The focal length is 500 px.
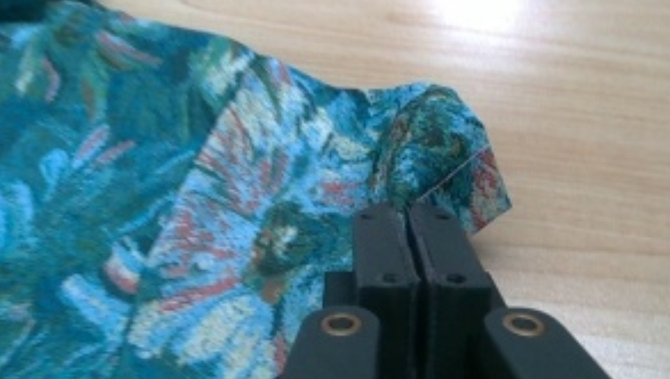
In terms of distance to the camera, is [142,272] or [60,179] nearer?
[142,272]

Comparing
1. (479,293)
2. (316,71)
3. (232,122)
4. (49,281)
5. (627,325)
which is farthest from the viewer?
(316,71)

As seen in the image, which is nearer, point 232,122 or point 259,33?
point 232,122

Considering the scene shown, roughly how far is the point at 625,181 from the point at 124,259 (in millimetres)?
152

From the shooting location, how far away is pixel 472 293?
0.074 metres

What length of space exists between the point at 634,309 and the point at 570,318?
0.018 metres

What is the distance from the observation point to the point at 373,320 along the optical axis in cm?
7.0

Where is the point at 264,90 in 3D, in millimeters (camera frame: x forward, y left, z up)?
(168, 23, 33)

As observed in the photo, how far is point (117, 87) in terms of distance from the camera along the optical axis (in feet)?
0.605

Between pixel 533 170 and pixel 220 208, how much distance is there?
0.322ft

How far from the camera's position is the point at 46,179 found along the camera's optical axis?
167 mm

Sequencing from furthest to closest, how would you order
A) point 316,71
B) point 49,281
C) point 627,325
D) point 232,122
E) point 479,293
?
point 316,71 → point 232,122 → point 49,281 → point 627,325 → point 479,293

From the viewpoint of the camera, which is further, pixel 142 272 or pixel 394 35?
pixel 394 35

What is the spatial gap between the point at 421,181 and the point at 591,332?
0.059 meters

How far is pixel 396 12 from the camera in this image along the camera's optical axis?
0.206 metres

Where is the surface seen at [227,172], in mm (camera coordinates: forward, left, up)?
(158, 33, 5)

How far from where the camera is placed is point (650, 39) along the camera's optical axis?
7.30 inches

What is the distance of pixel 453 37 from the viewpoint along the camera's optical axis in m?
0.195

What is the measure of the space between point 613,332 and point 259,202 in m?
0.105

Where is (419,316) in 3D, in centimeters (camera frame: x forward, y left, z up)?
(8.1, -1.4, -2.1)

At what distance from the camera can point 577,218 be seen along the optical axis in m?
0.143

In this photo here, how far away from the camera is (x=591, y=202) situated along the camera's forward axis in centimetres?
14.6

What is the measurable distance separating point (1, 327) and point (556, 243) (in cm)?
15.6
